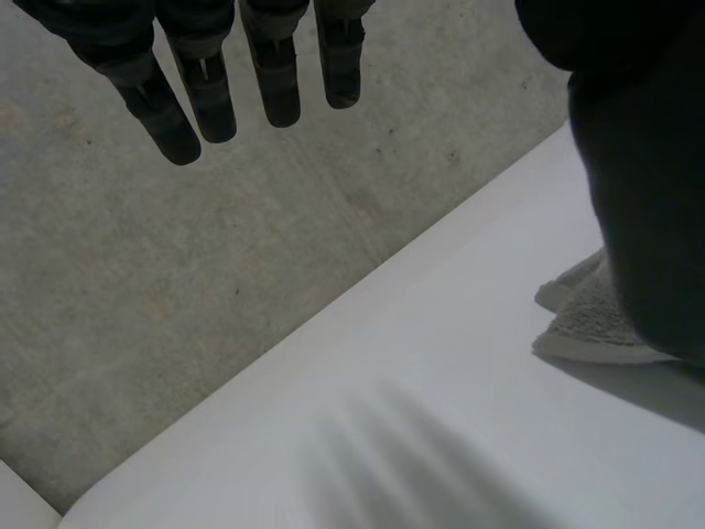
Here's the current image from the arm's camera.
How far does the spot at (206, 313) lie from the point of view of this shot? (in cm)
about 62.6 cm
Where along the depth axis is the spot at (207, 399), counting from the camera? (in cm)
about 62.6 cm
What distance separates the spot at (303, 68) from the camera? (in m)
about 0.648 m
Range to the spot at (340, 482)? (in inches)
about 11.6 in
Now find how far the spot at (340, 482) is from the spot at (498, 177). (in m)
about 0.605 m
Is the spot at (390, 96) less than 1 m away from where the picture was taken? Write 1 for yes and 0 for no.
1
